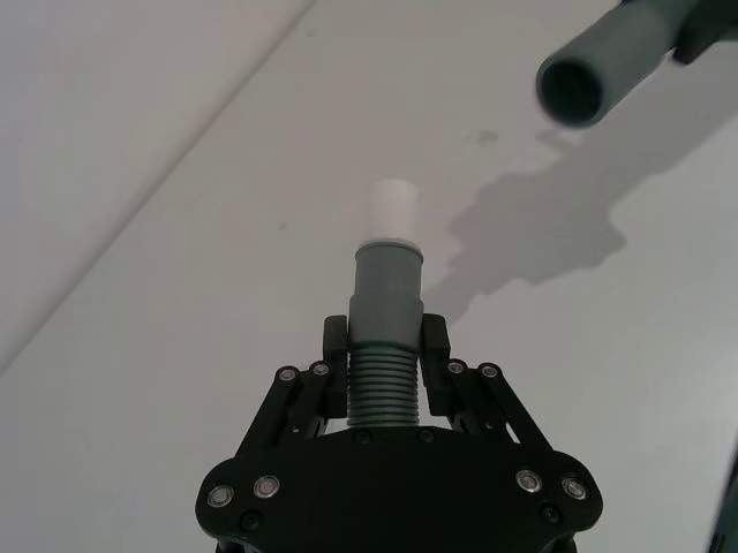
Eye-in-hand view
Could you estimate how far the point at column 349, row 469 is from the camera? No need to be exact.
~98 millimeters
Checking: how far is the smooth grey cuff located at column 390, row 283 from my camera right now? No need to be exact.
~162 millimeters
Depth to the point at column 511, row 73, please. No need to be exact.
~402 millimeters
